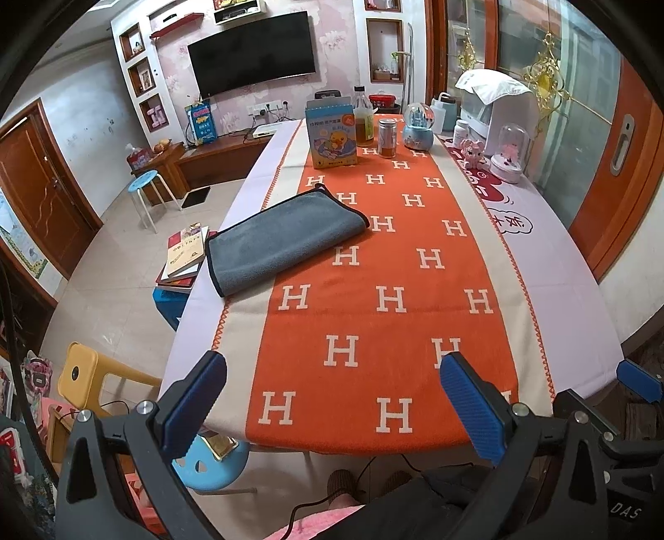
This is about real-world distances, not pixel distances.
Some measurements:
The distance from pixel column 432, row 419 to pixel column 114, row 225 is 3364 millimeters.
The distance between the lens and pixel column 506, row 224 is 469 millimeters.
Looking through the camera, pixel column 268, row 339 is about 364 millimeters away.
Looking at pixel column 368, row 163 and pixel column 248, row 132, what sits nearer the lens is pixel column 368, row 163.
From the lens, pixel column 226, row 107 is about 1899 millimeters away.
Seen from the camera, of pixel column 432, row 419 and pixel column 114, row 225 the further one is pixel column 114, row 225.
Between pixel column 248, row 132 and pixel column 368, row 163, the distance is 1965 millimeters.
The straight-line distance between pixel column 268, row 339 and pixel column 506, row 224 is 545 millimeters.
